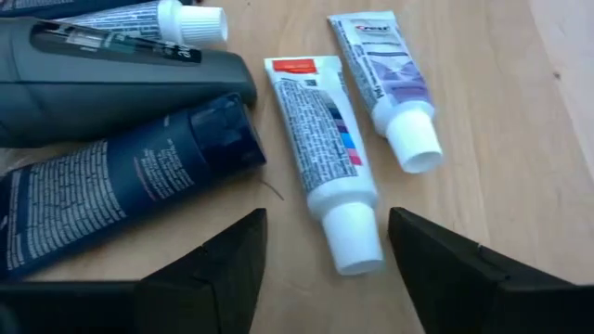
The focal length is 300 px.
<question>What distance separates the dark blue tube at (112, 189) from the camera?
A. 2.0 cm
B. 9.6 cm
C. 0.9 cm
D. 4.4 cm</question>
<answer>B.</answer>
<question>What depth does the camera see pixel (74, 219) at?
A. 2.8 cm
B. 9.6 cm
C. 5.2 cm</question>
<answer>B.</answer>
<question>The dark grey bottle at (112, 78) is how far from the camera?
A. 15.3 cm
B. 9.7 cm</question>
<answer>B.</answer>
